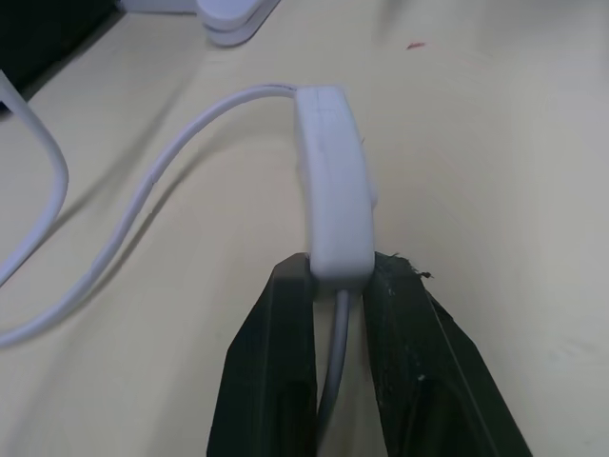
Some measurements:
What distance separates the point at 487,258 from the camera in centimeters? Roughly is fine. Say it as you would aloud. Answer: Ten centimetres.
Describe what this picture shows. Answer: Two dark gripper fingers are at a slim white plastic piece with a white cord running from each end, above a pale surface.
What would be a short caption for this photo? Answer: Gripper at an inline piece on a white cord
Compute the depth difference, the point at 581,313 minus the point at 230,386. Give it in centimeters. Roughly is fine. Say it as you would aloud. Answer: Three centimetres.
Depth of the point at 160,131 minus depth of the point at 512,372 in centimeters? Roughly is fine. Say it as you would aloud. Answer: Seven centimetres.
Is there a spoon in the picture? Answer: No, there is no spoon in the picture.
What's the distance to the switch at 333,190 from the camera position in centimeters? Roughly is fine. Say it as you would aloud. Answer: Eight centimetres.
